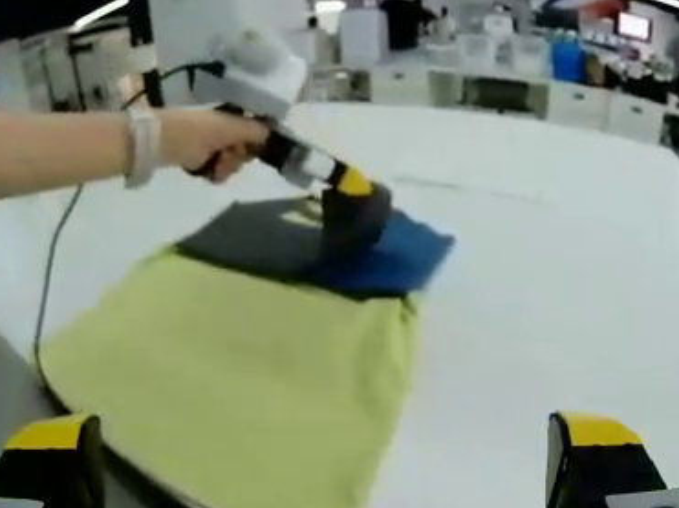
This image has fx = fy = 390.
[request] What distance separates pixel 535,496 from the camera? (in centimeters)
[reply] It's about 19.7 centimeters away.
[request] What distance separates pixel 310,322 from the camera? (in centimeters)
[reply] It's about 36.3 centimeters away.
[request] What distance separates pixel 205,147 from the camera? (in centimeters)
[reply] It's about 29.2 centimeters away.
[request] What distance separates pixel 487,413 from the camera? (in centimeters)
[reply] It's about 26.1 centimeters away.
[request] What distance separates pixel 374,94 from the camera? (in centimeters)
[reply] It's about 245.4 centimeters away.
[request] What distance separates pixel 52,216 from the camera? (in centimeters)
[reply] It's about 64.5 centimeters away.
